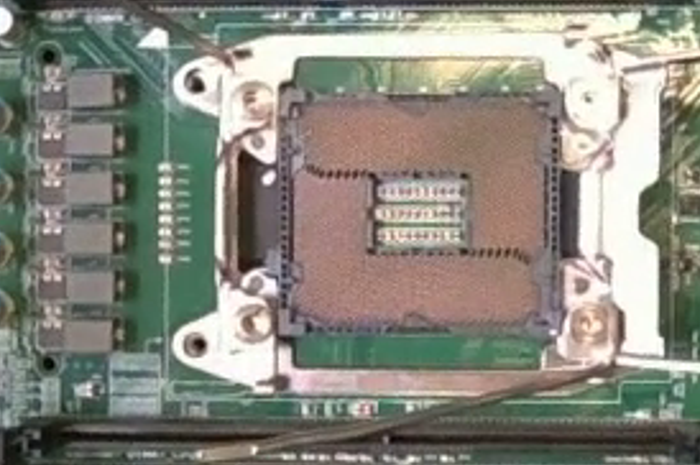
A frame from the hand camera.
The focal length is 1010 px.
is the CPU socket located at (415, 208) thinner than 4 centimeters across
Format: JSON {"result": false}
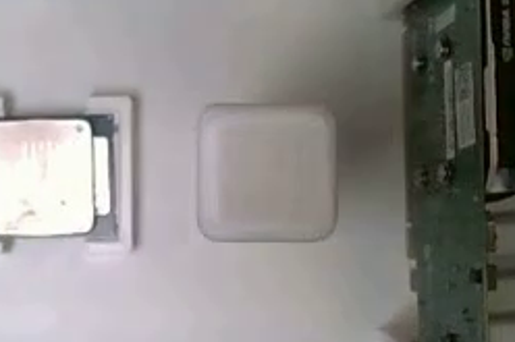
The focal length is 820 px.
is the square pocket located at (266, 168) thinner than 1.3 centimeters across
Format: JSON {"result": false}
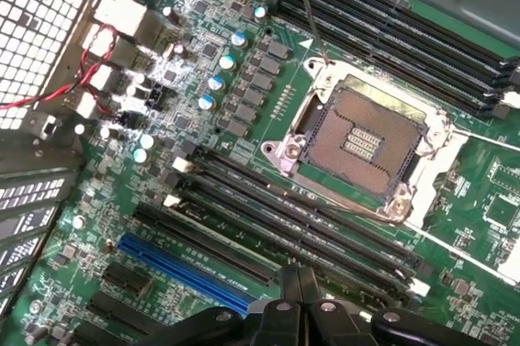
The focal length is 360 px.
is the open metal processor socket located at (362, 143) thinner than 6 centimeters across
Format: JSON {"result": false}
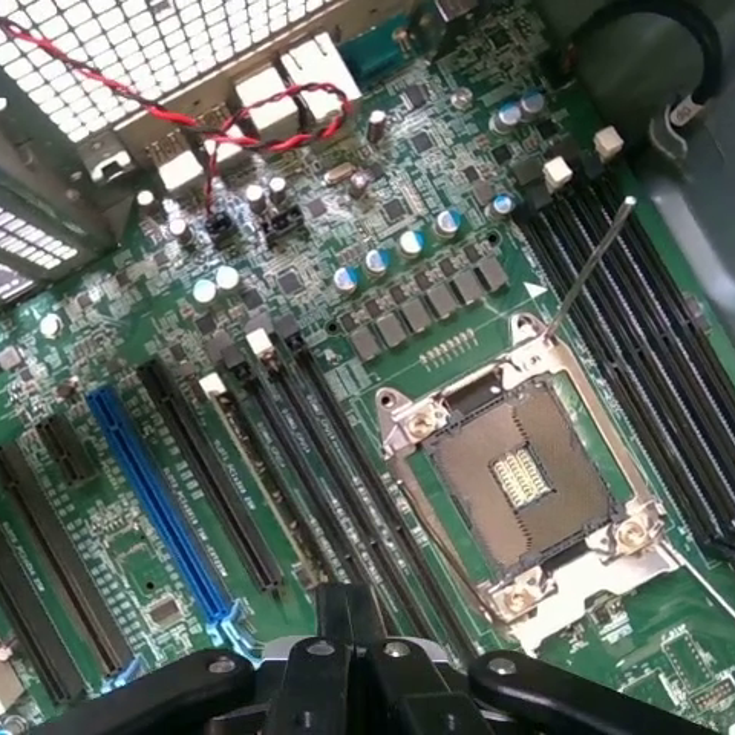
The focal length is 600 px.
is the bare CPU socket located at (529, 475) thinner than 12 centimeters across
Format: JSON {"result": true}
